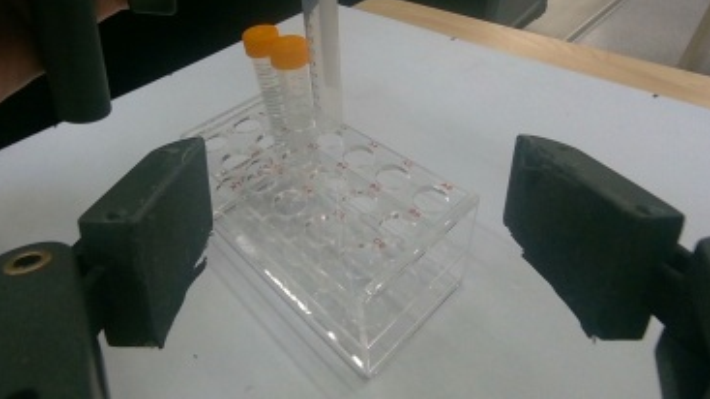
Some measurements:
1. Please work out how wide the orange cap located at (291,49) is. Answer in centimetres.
about 1.8 cm
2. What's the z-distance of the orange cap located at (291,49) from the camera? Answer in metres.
about 0.219 m
